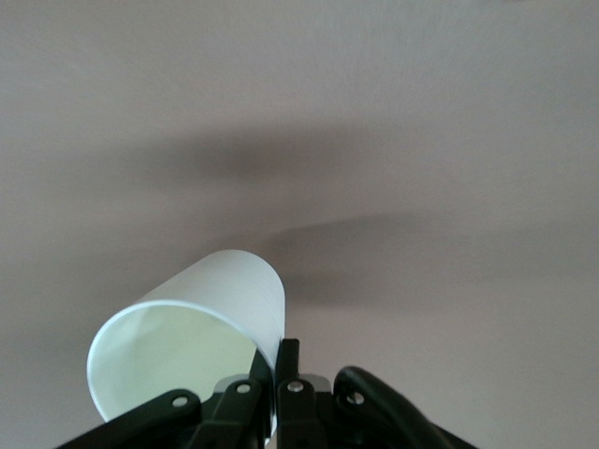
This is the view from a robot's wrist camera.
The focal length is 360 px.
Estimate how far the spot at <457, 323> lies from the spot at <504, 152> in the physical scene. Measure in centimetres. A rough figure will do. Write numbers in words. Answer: twelve centimetres
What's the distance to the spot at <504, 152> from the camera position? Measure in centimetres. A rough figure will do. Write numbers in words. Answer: twenty-one centimetres
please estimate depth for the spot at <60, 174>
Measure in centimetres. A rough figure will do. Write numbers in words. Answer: twenty-three centimetres
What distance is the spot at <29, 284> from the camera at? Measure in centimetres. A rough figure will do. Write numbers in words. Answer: twenty-six centimetres
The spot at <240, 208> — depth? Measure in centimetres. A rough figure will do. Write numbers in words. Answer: twenty-three centimetres
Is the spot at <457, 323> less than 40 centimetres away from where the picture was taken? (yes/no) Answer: yes
